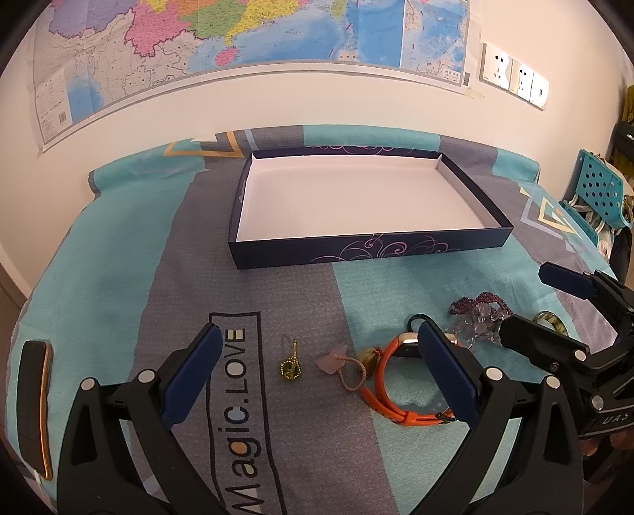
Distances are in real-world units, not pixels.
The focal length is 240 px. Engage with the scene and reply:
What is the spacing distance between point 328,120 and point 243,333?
0.348m

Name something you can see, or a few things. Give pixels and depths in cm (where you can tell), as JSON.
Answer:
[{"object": "cord", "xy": [341, 366]}, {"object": "dark phone", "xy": [33, 404]}, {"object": "patterned cloth", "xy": [118, 257], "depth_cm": 20.3}, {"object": "orange watch", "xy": [396, 392], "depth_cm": 13.4}, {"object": "small gold pendant", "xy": [290, 362], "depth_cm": 14.6}, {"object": "shallow navy box", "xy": [356, 250], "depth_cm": 20.2}]

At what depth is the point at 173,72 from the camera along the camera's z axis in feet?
0.823

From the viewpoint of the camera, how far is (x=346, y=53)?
0.916 ft

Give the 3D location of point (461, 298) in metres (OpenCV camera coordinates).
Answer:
(0.124, 0.037, 0.184)

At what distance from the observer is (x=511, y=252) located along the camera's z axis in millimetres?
226

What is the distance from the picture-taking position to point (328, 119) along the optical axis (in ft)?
1.174

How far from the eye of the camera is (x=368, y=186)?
29.5 centimetres

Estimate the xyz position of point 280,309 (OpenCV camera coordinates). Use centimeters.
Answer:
(-2.9, 4.0, 17.7)

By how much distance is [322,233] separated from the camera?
23.4 cm

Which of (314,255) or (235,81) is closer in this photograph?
(314,255)

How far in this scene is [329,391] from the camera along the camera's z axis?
13.5cm

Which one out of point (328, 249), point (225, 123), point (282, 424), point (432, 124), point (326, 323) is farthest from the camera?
point (432, 124)

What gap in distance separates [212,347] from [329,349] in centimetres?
8.8

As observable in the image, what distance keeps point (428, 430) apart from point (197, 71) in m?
0.495

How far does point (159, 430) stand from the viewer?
0.039 m

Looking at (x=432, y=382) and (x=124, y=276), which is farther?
(x=124, y=276)

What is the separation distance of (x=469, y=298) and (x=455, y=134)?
37.2cm
